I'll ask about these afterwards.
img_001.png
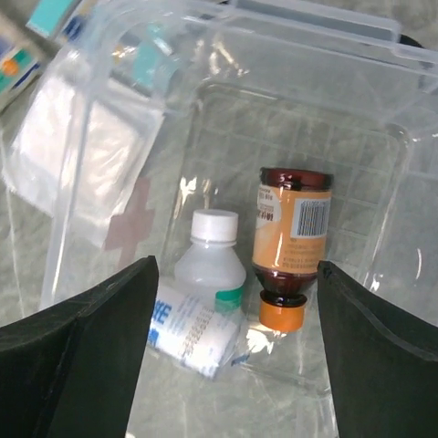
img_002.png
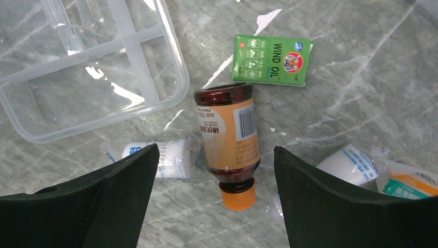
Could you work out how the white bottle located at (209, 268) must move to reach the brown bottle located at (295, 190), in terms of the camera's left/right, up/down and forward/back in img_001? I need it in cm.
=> 5.0 cm right / 4.6 cm up / 1.7 cm back.
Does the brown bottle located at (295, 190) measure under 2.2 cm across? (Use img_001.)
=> No.
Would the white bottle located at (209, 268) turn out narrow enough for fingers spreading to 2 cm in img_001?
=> No.
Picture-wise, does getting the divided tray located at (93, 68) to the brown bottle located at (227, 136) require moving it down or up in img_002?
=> Down.
